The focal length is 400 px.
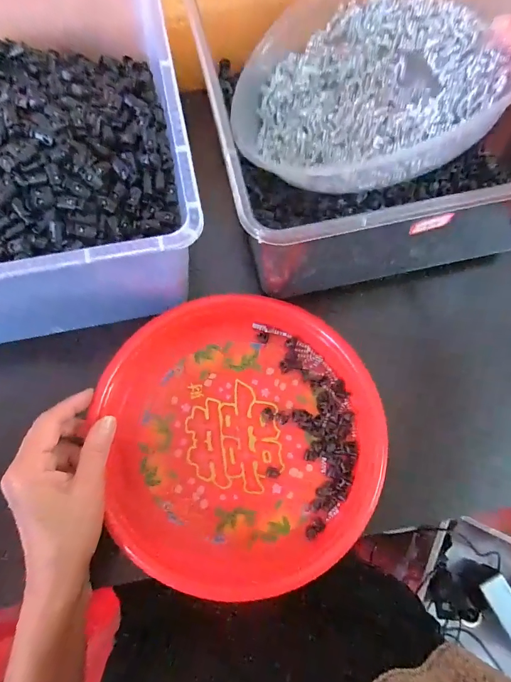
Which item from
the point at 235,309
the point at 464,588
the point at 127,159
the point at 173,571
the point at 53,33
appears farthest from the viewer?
the point at 464,588

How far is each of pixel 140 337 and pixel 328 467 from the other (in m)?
0.200

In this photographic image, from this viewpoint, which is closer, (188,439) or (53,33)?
(188,439)

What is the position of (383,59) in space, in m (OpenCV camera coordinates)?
(0.114, -0.250, 0.378)

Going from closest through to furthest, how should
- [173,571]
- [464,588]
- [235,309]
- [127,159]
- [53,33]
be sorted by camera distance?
[173,571] → [127,159] → [235,309] → [53,33] → [464,588]

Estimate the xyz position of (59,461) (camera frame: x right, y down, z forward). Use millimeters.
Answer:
(-157, 98, 309)

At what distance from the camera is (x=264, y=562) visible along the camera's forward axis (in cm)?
30.2

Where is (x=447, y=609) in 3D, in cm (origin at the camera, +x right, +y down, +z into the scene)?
(32.0, 45.0, 64.3)

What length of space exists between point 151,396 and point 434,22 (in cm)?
41.0

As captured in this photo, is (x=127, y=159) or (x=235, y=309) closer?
(x=127, y=159)

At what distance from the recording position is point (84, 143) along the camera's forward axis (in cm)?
32.7

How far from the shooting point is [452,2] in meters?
0.365

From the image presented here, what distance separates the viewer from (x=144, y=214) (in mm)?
329

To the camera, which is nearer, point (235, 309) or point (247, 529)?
point (247, 529)

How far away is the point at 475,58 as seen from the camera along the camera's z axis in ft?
1.130

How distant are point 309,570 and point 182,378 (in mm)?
190

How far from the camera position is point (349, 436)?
341mm

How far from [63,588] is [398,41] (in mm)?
523

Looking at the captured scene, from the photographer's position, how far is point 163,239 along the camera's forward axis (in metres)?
0.248

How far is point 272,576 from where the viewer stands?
0.296 m

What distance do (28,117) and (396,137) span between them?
29.7 cm

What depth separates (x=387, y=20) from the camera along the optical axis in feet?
1.261

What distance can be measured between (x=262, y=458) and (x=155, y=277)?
0.183 metres
